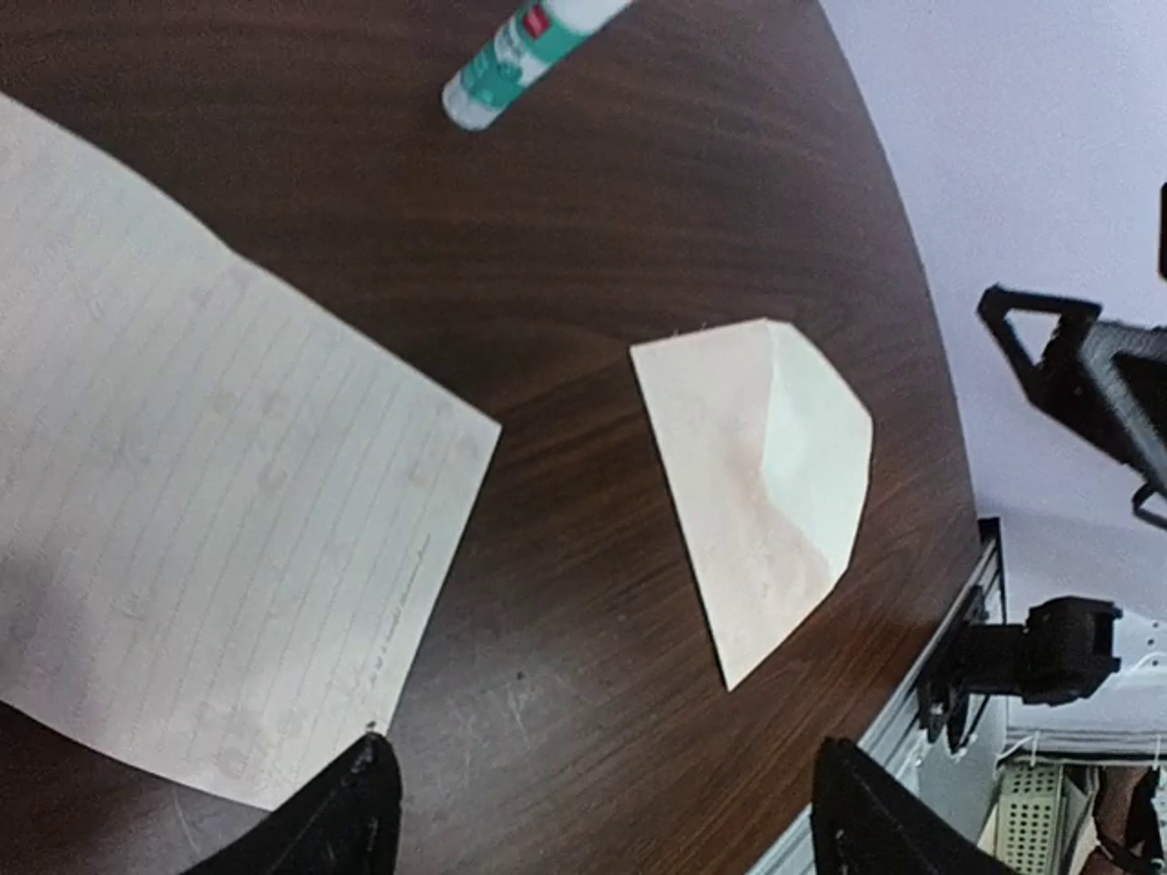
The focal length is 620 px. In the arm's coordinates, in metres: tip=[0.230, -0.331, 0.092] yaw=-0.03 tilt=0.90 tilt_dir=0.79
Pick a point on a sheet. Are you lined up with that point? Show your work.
Sheet: pixel (237, 487)
Going straight down, the gripper lands at: (389, 679)
Gap right in the picture: about -0.048 m
Gap up in the picture: about 0.053 m
Picture right, in the arm's axes = (cos(yaw), sin(yaw)) = (cos(-0.03), sin(-0.03)) = (1.000, -0.030)
Picture up, in the arm's axes = (-sin(yaw), cos(yaw)) = (0.030, 1.000)
Move = gap right * picture right + gap up * picture up = -0.048 * (1.000, -0.030) + 0.053 * (0.030, 1.000) = (-0.046, 0.054) m
Goal = tip + move = (0.230, -0.331) + (-0.046, 0.054) = (0.184, -0.277) m
Length of the move = sqrt((-0.046)^2 + 0.054^2) = 0.071 m
Lined up (within 0.02 m)? 0.071 >= 0.02, so no
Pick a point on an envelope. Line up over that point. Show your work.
Envelope: pixel (759, 427)
Going straight down, the gripper lands at: (389, 679)
Gap right in the picture: about 0.185 m
Gap up in the picture: about 0.106 m
Picture right, in the arm's axes = (cos(yaw), sin(yaw)) = (cos(-0.03), sin(-0.03)) = (1.000, -0.030)
Picture up, in the arm's axes = (-sin(yaw), cos(yaw)) = (0.030, 1.000)
Move = gap right * picture right + gap up * picture up = 0.185 * (1.000, -0.030) + 0.106 * (0.030, 1.000) = (0.188, 0.100) m
Goal = tip + move = (0.230, -0.331) + (0.188, 0.100) = (0.418, -0.231) m
Length of the move = sqrt(0.188^2 + 0.100^2) = 0.213 m
Lined up before moving (within 0.02 m)? 0.213 >= 0.02, so no
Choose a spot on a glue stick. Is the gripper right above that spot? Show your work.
Glue stick: pixel (540, 35)
Going straight down, the gripper lands at: (389, 679)
Gap right in the picture: about 0.007 m
Gap up in the picture: about 0.200 m
Picture right, in the arm's axes = (cos(yaw), sin(yaw)) = (cos(-0.03), sin(-0.03)) = (1.000, -0.030)
Picture up, in the arm's axes = (-sin(yaw), cos(yaw)) = (0.030, 1.000)
Move = gap right * picture right + gap up * picture up = 0.007 * (1.000, -0.030) + 0.200 * (0.030, 1.000) = (0.013, 0.200) m
Goal = tip + move = (0.230, -0.331) + (0.013, 0.200) = (0.243, -0.131) m
Length of the move = sqrt(0.013^2 + 0.200^2) = 0.200 m
Lined up (within 0.02 m)? 0.200 >= 0.02, so no
